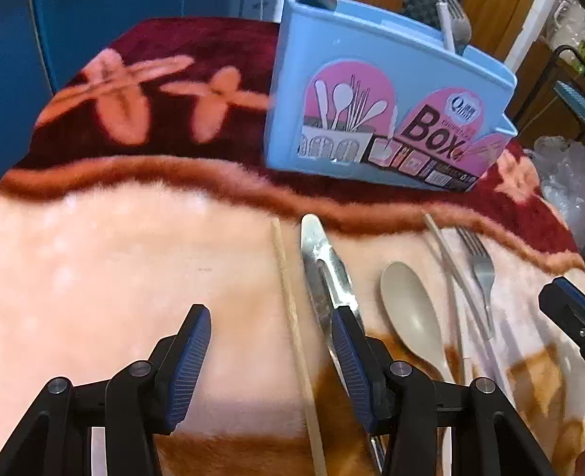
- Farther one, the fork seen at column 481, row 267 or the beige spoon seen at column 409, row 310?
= fork
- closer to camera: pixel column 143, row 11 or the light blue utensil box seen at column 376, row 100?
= light blue utensil box seen at column 376, row 100
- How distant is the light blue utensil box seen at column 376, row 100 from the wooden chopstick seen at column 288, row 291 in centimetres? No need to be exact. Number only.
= 11
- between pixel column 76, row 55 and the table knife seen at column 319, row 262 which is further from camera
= pixel column 76, row 55
